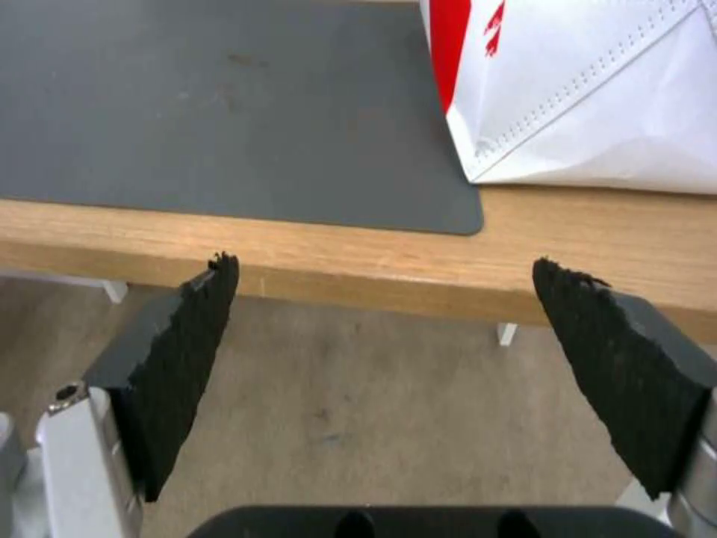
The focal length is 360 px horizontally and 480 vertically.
Work out whether pixel (686, 96) or pixel (27, 255) is the more distant one. Answer in JSON. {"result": "pixel (27, 255)"}
Does pixel (603, 443) lie farther from the camera than pixel (505, 156)? Answer in JSON. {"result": true}
Calculate the distance from pixel (686, 96) to pixel (51, 93). Measure in centimetres. Answer in JSON. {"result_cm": 50.8}
how far away is pixel (505, 156) from pixel (27, 255)
Measure in centimetres. Answer in JSON. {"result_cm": 35.1}
